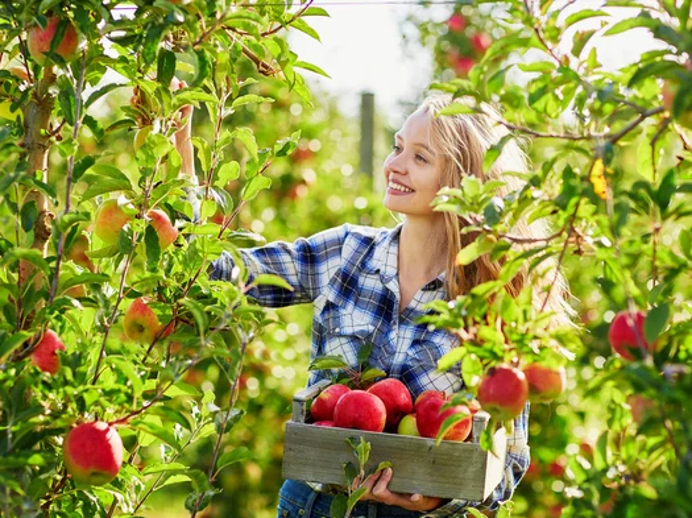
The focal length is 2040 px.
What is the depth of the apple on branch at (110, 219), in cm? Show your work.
Opposite edges: (118, 200), (97, 236)
Physical span ≈ 6.4 cm
Span in pixels = √((118 − 97)² + (236 − 200)²) = 42 px
Distance = focal length × physical span / span in pixels = 2040 × 6.4 / 42 = 310.9 cm
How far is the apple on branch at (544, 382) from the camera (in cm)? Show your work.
Opposite edges: (526, 381), (565, 381)
Physical span ≈ 5.7 cm
Span in pixels = 565 − 526 = 39 px
Distance = focal length × physical span / span in pixels = 2040 × 5.7 / 39 = 298.2 cm
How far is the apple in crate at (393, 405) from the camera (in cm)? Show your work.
Opposite edges: (374, 383), (396, 427)
Physical span ≈ 8.1 cm
Span in pixels = √((396 − 374)² + (427 − 383)²) = 49 px
Distance = focal length × physical span / span in pixels = 2040 × 8.1 / 49 = 337.2 cm
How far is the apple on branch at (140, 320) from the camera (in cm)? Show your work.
Opposite edges: (142, 297), (142, 343)
Physical span ≈ 7.0 cm
Span in pixels = 343 − 297 = 46 px
Distance = focal length × physical span / span in pixels = 2040 × 7.0 / 46 = 310.4 cm
